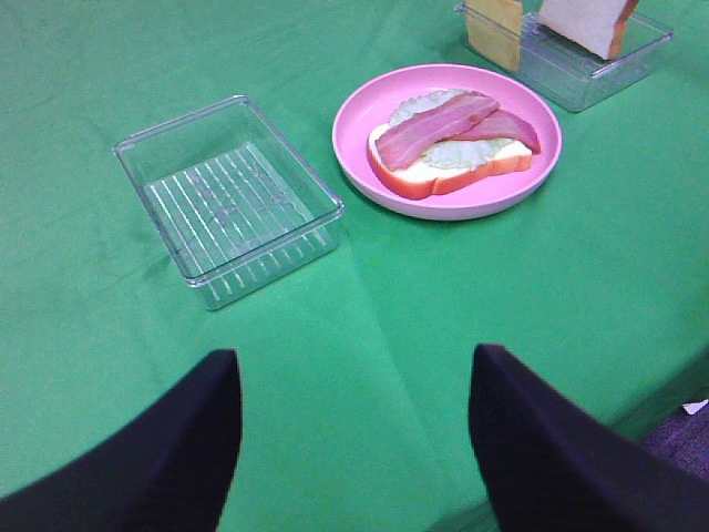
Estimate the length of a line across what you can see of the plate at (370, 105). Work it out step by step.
Physical span ≈ 21.0 cm
Edges: (332, 141), (561, 141)
Span in the image = 561 - 332 = 229 px
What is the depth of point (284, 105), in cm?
60.4
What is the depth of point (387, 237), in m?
0.472
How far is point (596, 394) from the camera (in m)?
0.373
